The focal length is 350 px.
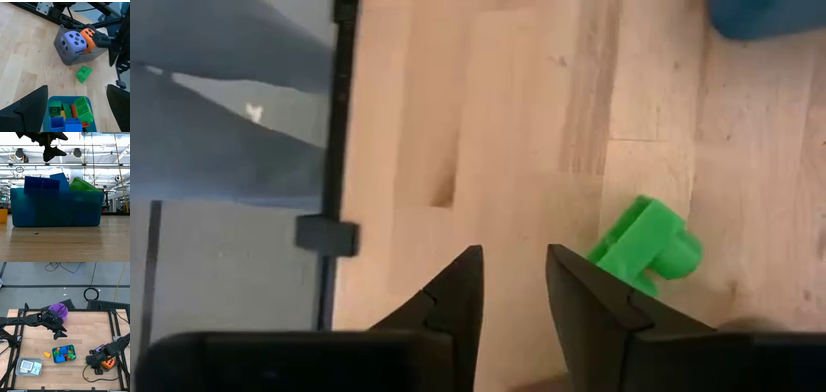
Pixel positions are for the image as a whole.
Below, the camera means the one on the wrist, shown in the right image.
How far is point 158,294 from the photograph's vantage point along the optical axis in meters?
1.492

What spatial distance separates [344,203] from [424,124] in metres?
0.088

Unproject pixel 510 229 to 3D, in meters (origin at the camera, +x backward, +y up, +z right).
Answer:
(-0.225, -0.020, 0.020)

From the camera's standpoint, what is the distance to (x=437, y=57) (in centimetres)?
24.2

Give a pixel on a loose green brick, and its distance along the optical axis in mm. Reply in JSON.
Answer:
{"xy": [647, 254], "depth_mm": 174}

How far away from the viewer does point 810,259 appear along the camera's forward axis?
0.578ft

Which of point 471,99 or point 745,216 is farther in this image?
point 471,99

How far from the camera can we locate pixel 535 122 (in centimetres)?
22.1

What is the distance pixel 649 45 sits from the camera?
7.88 inches

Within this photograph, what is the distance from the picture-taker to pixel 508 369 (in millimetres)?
226

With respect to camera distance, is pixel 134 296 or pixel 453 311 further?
pixel 134 296

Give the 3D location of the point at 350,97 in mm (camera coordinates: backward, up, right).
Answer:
(-265, 76, -98)

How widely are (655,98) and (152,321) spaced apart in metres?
2.089

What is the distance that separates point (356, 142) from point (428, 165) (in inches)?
2.52

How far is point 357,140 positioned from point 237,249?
4.535 ft

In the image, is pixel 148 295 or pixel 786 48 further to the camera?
pixel 148 295

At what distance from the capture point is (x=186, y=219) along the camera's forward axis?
1423 mm

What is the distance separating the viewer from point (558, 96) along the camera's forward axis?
217 mm
